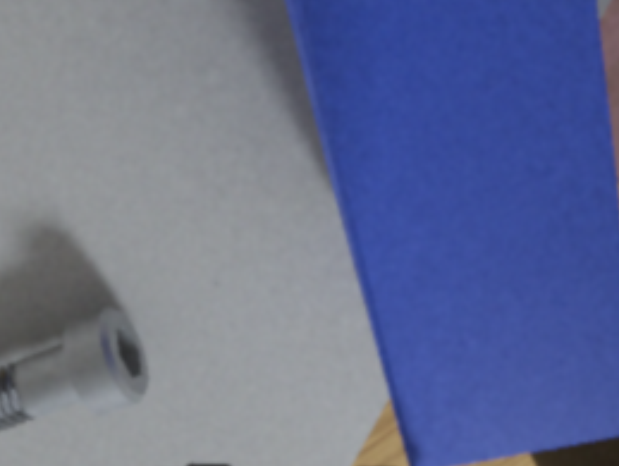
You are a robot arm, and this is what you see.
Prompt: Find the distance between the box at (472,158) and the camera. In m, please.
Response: Approx. 0.085 m

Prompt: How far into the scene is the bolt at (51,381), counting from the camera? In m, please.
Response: Approx. 0.182 m

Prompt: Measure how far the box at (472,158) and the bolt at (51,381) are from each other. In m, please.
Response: Approx. 0.133 m

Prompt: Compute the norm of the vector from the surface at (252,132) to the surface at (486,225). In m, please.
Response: Approx. 0.101 m

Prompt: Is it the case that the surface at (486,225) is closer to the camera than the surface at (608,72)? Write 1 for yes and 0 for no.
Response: 1

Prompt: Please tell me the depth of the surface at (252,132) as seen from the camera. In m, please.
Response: Approx. 0.180 m

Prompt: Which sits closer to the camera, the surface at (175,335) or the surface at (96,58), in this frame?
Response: The surface at (96,58)

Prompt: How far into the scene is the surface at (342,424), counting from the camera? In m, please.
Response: Approx. 0.215 m

